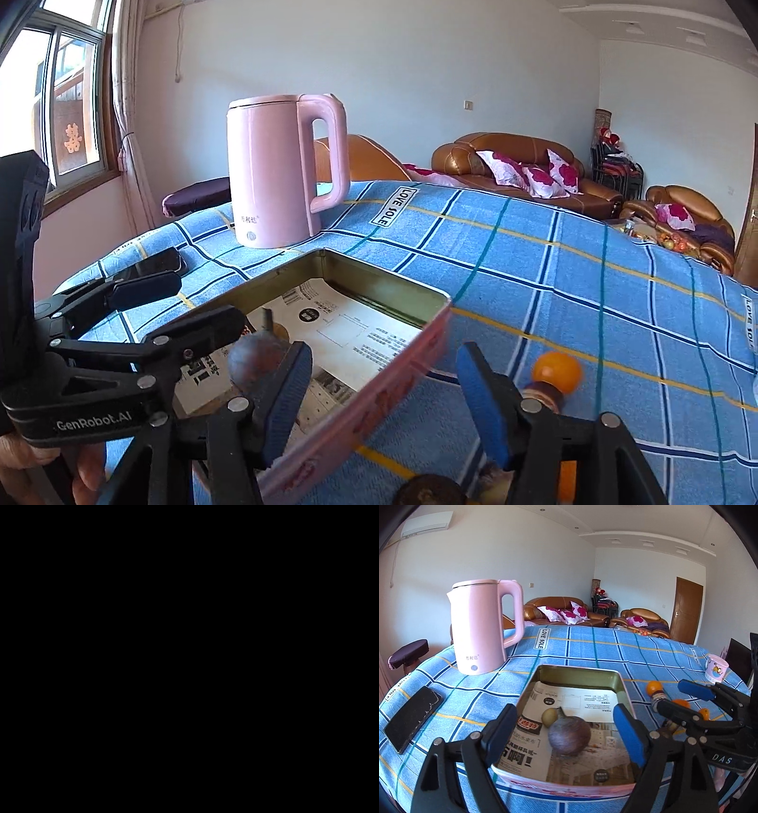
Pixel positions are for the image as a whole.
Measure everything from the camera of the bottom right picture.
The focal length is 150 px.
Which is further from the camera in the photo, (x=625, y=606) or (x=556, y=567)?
(x=625, y=606)

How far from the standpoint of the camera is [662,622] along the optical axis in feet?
9.810

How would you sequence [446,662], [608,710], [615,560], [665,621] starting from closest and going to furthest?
[608,710], [446,662], [665,621], [615,560]

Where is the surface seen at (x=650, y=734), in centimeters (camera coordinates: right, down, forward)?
(5.6, 4.3, 7.4)

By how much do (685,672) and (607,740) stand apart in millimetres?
386

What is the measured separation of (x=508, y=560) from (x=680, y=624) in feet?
14.466

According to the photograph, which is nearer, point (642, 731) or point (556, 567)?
point (642, 731)

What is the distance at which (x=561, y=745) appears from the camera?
0.450 ft

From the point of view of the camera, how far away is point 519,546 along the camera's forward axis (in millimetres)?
1822

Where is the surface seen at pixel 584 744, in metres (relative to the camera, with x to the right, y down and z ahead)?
(0.021, 0.083, 0.140)

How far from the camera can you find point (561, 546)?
2.507m

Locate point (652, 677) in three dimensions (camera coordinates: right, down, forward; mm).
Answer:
(227, 26, 325)

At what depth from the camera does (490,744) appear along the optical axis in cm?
6.8

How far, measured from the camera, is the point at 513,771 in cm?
12.1

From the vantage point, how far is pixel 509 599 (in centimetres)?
217.6

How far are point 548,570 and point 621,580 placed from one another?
2307 mm

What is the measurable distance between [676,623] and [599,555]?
3132 mm

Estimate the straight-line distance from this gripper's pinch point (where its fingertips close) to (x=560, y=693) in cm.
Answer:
13.1

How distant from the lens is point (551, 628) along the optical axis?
45.9cm

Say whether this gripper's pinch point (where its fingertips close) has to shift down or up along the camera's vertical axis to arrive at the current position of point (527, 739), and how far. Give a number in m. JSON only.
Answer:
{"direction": "down", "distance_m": 0.059}

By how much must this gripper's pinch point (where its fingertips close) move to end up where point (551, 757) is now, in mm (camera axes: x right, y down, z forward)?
(-15, 73, 19)

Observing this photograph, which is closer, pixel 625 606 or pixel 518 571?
pixel 518 571

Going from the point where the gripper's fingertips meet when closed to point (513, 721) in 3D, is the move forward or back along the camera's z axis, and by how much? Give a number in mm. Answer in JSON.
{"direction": "back", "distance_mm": 26}

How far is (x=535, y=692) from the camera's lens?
0.249m

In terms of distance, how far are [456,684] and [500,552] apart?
248.3cm

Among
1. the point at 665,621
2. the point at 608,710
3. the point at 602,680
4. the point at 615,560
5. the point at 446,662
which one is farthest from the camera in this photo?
the point at 615,560

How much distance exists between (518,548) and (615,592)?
3.048m
